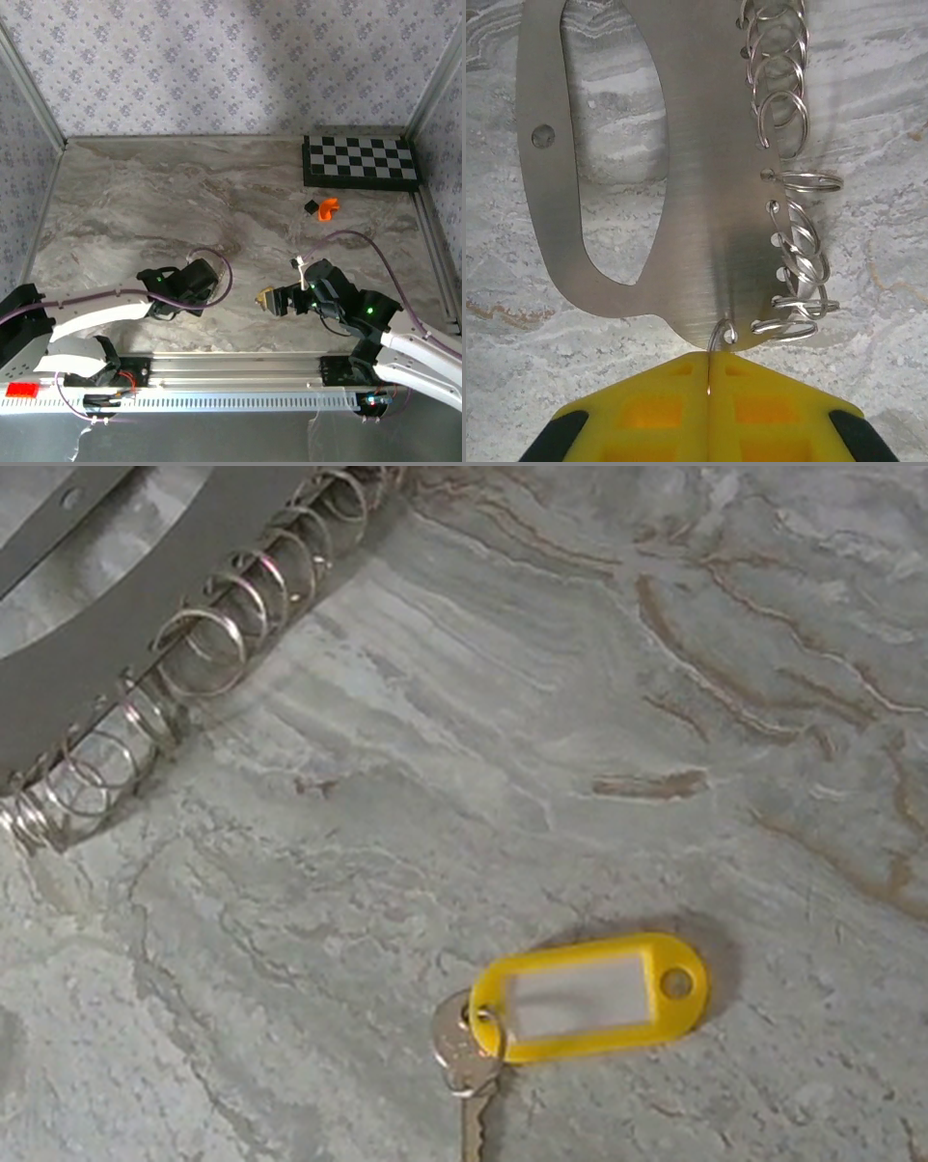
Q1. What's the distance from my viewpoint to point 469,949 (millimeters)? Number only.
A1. 214

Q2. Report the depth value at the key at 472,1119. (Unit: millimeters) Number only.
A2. 202

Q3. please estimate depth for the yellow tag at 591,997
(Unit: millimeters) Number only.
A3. 199

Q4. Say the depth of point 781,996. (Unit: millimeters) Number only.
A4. 188

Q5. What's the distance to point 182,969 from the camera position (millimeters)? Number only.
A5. 241

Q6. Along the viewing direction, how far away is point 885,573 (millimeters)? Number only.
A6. 206

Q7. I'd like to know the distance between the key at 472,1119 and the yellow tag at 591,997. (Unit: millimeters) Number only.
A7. 35

